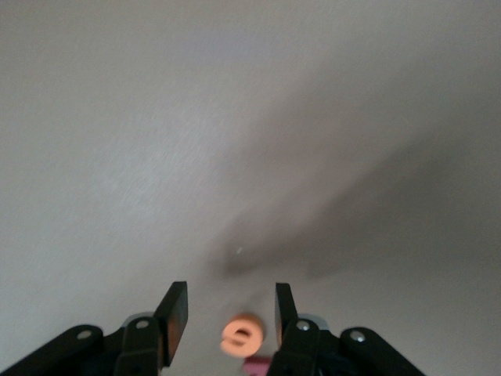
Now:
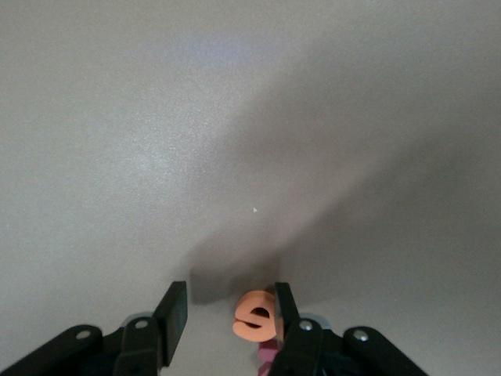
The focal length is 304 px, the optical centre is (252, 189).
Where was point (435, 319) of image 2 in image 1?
[389, 339]
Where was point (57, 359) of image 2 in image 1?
on the gripper
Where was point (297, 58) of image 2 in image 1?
[272, 131]
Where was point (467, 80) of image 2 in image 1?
[406, 150]
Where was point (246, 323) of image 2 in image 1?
[232, 341]
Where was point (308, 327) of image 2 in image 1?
on the gripper
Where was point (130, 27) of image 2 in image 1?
[137, 105]
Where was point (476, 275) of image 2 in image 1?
[420, 303]
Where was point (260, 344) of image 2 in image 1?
[245, 359]
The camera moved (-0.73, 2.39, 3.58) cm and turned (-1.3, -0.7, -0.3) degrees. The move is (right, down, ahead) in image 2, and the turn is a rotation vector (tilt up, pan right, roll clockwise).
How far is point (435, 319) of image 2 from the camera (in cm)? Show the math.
Match in image 1: (389, 339)
Lens distortion: small
Without the rotation = (389, 339) rotated by (1.3, 0.7, 0.3) degrees = (391, 332)
Shift in x = 391 - 435 = -44 px
Pixels from centre = 391 - 252 = 139 px
Depth = (focal length · move right - pixels from centre · move ahead) / shift = (304 · (-0.73) - 139 · 3.58) / (-44) = (-221.92 - 497.62) / (-44) = -719.54 / (-44) = 16.4 cm
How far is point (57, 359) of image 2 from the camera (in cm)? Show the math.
Match in image 1: it moves with the camera, so can't triangulate
Estimated depth ≈ 9.6 cm
